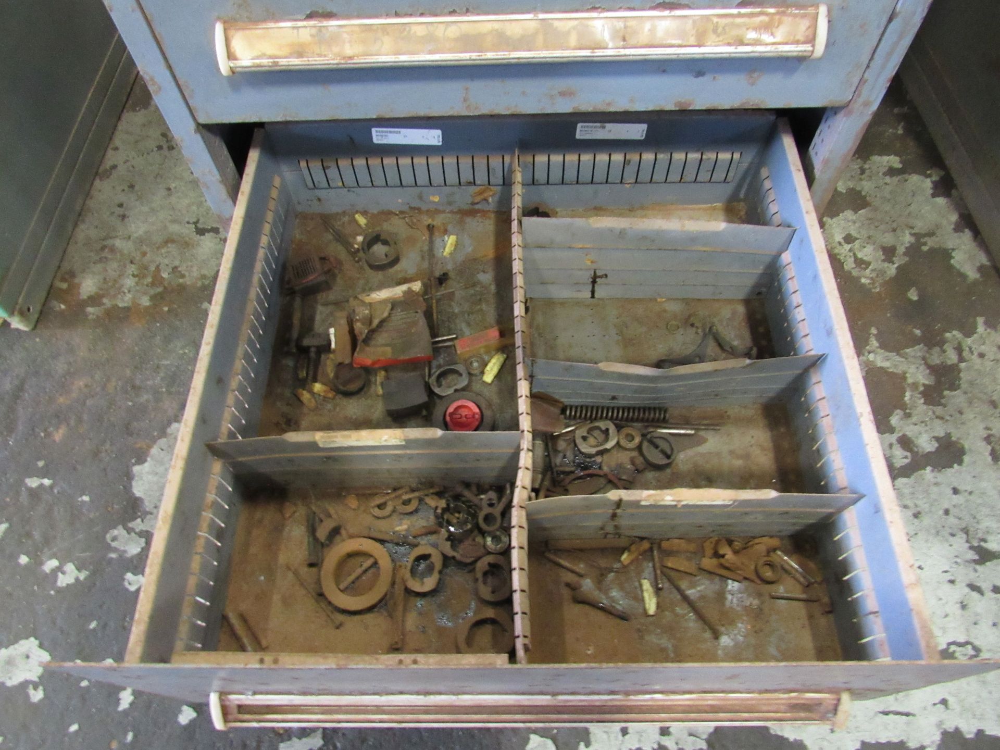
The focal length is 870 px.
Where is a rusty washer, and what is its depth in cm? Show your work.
Pixel: (342, 556)
Endpoints: (336, 606), (377, 542)
Span in the image = √((377 - 336)² + (606 - 542)²) = 76 px
True span ≈ 7.7 cm
Distance = focal length · true span / span in the image = 870 · 7.7 / 76 = 88.1 cm
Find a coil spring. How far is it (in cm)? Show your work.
Pixel: (615, 413)
Endpoints: (562, 411), (667, 414)
Span in the image = √((667 - 562)² + (414 - 411)²) = 105 px
True span ≈ 11.6 cm
Distance = focal length · true span / span in the image = 870 · 11.6 / 105 = 96.1 cm
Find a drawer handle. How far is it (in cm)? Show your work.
Pixel: (520, 39)
Endpoints: (215, 49), (825, 29)
Span in the image = √((825 - 215)² + (49 - 29)²) = 610 px
True span ≈ 57.2 cm
Distance = focal length · true span / span in the image = 870 · 57.2 / 610 = 81.6 cm
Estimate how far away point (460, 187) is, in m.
1.08
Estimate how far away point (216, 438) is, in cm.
87.3
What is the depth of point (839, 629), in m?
0.86
